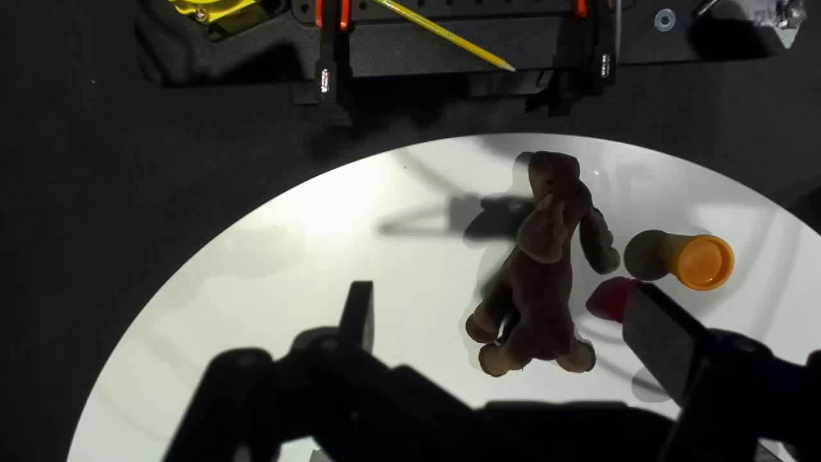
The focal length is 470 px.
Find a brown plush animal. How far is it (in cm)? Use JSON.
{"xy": [531, 284], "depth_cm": 41.4}
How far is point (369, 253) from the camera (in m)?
0.471
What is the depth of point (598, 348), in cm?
48.4
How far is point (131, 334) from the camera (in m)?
0.485
